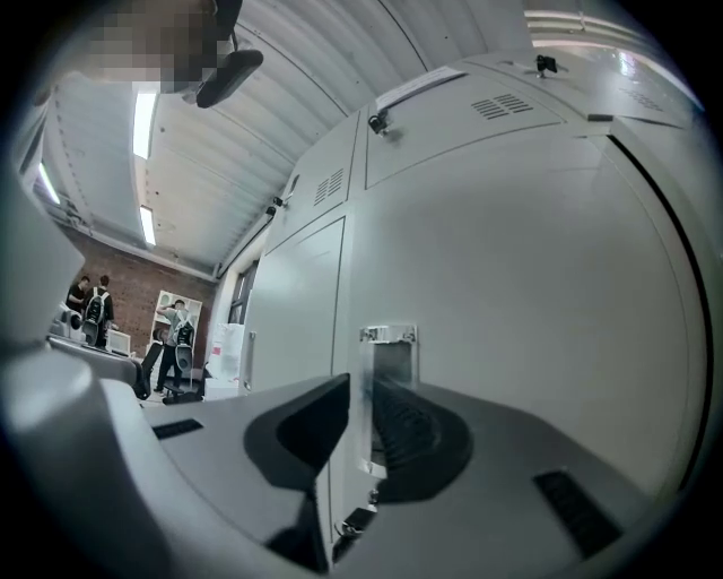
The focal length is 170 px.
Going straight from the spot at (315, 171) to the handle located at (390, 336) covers 0.414 m.
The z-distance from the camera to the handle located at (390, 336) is 0.130 m.
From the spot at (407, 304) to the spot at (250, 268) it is 3.725 m.
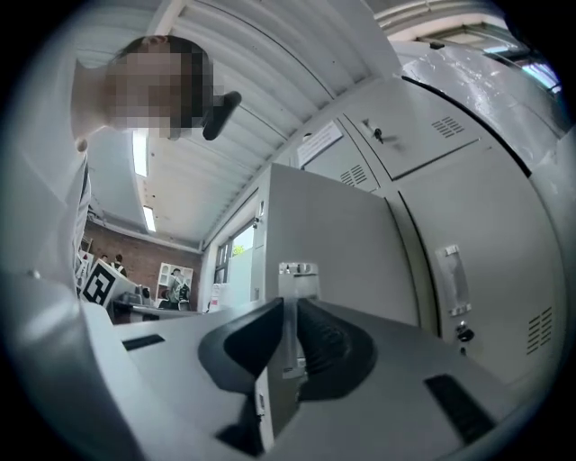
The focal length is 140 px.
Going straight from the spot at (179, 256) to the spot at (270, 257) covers 5.034 m.
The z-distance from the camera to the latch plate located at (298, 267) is 0.122 m.
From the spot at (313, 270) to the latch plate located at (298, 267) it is 0.014 m.
